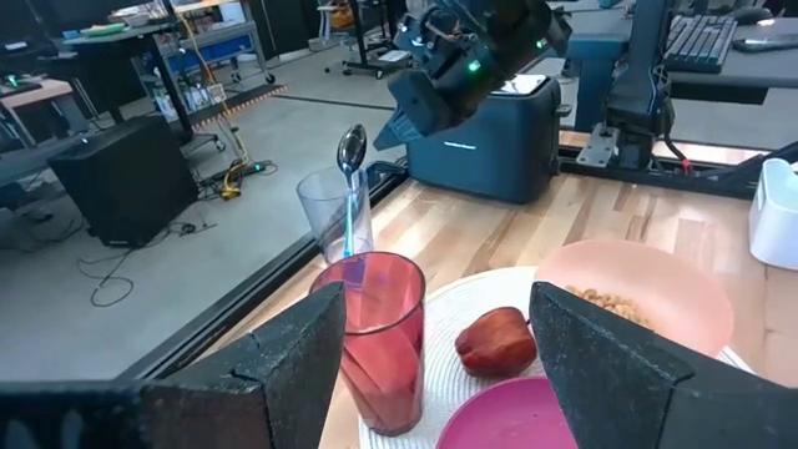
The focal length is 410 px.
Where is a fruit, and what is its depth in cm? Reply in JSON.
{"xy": [494, 344], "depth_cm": 37.5}
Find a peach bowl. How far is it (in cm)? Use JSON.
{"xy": [619, 267], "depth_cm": 45.9}
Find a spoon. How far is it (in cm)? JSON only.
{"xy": [350, 155], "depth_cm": 50.9}
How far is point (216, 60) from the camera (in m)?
4.579
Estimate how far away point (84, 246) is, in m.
2.389
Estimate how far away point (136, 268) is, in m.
2.144
